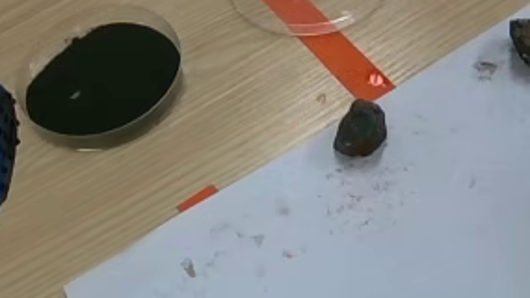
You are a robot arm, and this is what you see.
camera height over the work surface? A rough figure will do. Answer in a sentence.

The camera is at 29 centimeters.

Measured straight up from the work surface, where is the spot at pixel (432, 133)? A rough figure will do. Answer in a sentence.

Its height is 0 centimeters.

